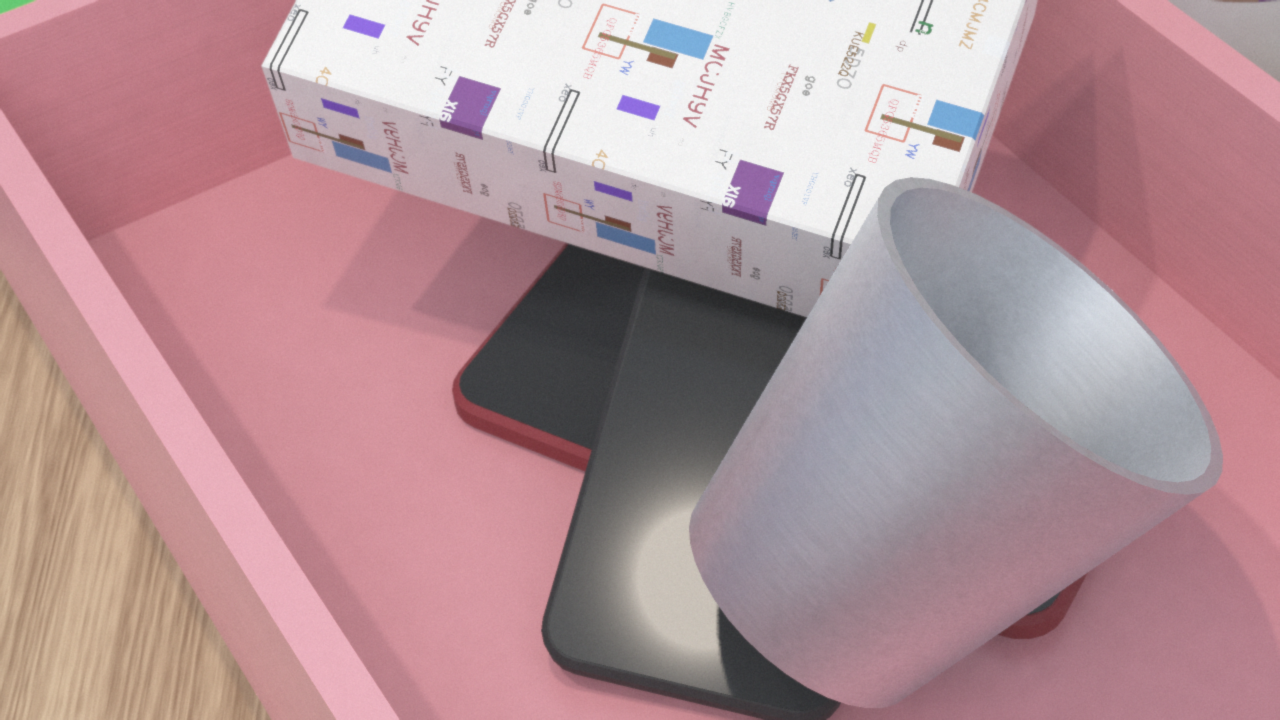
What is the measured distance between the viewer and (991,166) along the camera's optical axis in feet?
1.950

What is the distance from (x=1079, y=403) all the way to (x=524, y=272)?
0.583 feet

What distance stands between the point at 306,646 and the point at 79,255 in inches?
5.01

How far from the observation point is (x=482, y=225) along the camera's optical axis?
59.1cm

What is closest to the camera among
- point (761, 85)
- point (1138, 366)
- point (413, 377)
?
point (1138, 366)

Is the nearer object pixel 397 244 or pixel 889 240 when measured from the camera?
pixel 889 240

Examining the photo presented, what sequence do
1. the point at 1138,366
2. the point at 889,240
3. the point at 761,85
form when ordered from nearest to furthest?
1. the point at 889,240
2. the point at 1138,366
3. the point at 761,85

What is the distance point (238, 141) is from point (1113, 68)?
238mm

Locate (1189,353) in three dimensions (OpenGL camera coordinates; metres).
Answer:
(0.137, 0.002, -0.542)

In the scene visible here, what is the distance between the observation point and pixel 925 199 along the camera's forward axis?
17.09 inches

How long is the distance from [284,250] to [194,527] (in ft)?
0.477

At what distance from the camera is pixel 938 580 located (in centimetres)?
40.5

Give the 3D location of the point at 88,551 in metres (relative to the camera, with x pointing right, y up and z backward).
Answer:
(-0.133, -0.046, -0.524)

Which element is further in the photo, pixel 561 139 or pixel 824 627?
pixel 561 139

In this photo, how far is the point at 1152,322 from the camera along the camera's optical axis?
1.804 ft

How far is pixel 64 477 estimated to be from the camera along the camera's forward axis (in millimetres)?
541

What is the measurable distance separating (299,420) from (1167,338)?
0.219 metres

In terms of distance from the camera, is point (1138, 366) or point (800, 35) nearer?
point (1138, 366)

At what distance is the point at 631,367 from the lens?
0.501m

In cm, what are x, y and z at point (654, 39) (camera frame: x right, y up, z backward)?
(0.3, 7.1, -48.3)

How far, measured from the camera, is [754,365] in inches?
19.62

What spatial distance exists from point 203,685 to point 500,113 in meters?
0.146

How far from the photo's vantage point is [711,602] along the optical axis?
0.478 m
